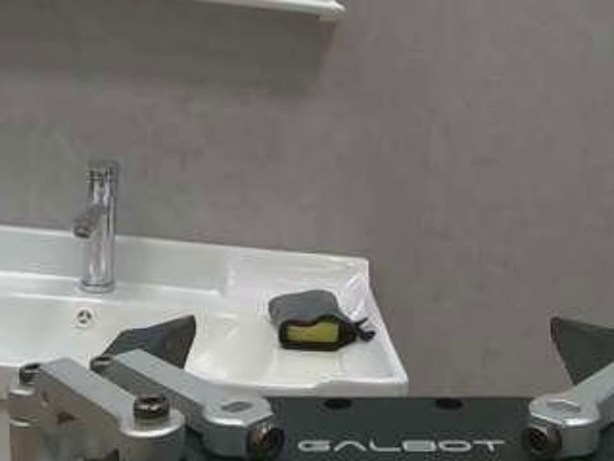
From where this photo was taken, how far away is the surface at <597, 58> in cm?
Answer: 113.5
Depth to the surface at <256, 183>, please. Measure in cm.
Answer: 116.6
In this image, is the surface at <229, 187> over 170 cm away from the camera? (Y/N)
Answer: N
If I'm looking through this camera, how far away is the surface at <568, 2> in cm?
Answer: 112.0
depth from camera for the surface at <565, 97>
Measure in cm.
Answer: 114.5
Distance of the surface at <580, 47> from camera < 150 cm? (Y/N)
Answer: Y
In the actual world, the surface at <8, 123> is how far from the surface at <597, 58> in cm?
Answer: 91.3
